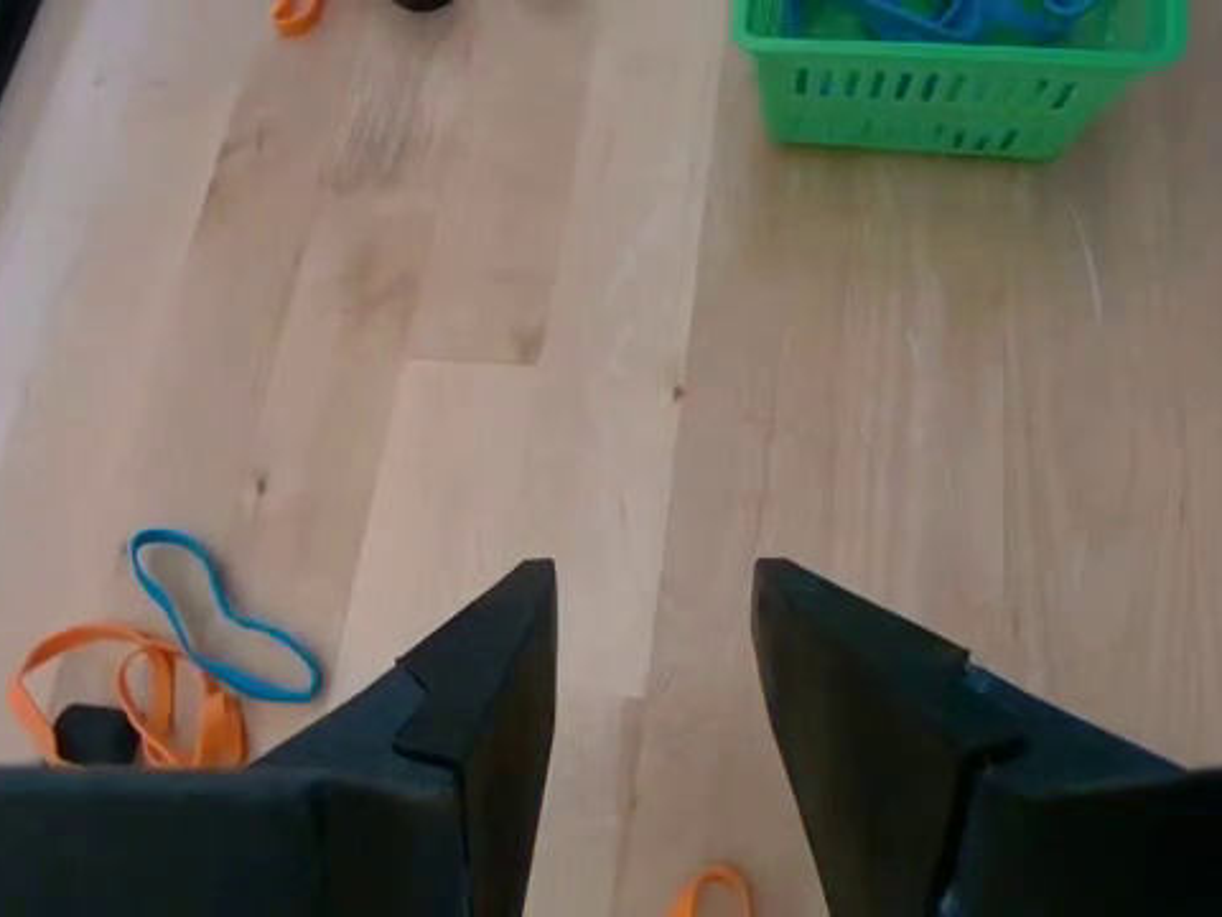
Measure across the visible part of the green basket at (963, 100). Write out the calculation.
Physical size ≈ 9.5 cm
Edges: (759, 80), (1131, 80)
Size in pixels = 1131 − 759 = 372 px
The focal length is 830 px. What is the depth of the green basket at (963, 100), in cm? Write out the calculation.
Depth = focal length × physical size / size in pixels = 830 × 9.5 / 372 = 21.2 cm
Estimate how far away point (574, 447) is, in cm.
25.8
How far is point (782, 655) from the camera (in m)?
0.096
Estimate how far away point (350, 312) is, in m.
0.286
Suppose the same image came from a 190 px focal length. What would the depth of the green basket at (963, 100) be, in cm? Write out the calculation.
Depth = focal length × physical size / size in pixels = 190 × 9.5 / 372 = 4.9 cm
